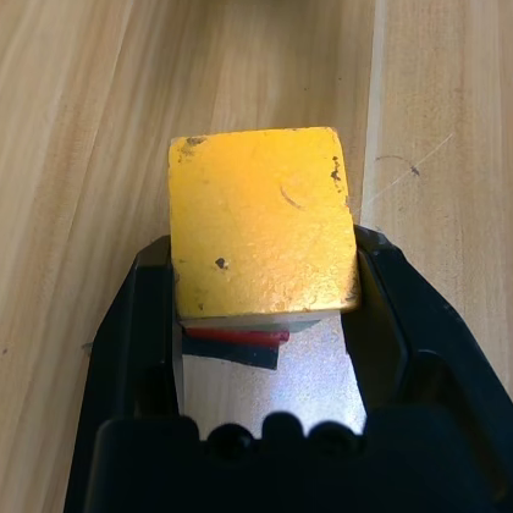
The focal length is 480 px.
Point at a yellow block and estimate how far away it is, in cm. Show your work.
Location: (260, 219)
Edge pixels: (171, 236), (352, 224)
Size in pixels = √((352 − 171)² + (236 − 224)²) = 181 px
Actual size ≈ 4.3 cm
Depth = focal length × actual size / size in pixels = 480 × 4.3 / 181 = 11.4 cm
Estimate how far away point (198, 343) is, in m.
0.22
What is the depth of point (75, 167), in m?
0.24
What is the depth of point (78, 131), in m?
0.25
